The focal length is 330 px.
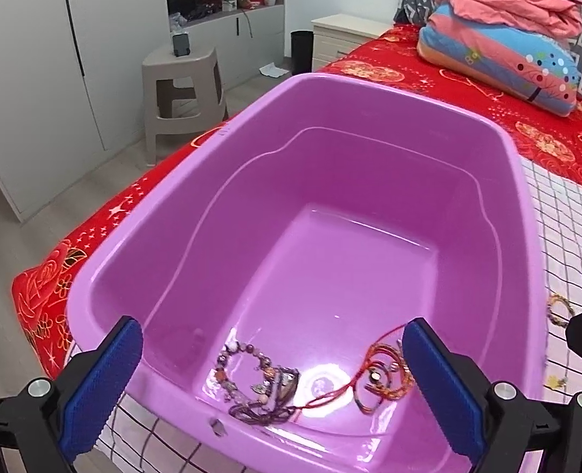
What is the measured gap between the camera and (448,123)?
0.318 meters

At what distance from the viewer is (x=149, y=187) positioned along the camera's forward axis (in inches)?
19.03

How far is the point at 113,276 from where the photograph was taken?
0.169 m

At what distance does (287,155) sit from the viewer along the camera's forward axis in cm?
36.3

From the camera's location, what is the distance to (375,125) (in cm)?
35.9

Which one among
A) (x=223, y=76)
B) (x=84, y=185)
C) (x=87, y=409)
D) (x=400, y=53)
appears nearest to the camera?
(x=87, y=409)

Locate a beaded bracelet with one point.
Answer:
(244, 363)

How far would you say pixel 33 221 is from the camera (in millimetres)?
1107

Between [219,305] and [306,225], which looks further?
[306,225]

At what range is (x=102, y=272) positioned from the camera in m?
0.160

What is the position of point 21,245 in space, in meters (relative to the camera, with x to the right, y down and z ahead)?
(-1.095, 0.047, 1.022)

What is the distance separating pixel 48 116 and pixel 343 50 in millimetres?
1514

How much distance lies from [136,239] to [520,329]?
232 millimetres

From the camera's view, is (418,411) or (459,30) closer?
(418,411)

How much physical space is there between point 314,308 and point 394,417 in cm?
14.8

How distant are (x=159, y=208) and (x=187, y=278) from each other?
0.234 feet

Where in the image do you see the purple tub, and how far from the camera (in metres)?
(511, 201), 0.228 metres

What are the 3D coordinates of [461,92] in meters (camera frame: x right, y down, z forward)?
(0.542, -0.444, 0.866)

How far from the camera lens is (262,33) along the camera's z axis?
75.08 inches
